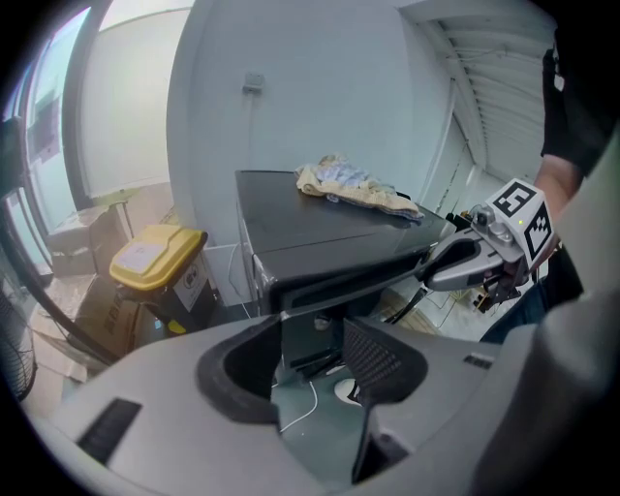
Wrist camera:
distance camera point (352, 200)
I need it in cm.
25 cm, roughly.

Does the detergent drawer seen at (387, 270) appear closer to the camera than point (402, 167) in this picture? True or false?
true

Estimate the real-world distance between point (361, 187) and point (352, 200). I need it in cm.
Somewhere around 4 cm.

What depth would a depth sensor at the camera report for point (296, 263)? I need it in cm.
About 12 cm.

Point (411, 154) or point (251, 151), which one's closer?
Point (251, 151).

